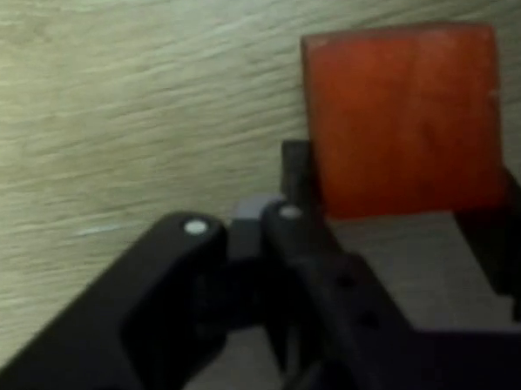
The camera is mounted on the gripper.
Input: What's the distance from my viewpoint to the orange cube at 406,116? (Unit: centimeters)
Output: 13.9 cm
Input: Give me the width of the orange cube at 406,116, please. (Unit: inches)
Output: 1.6 in
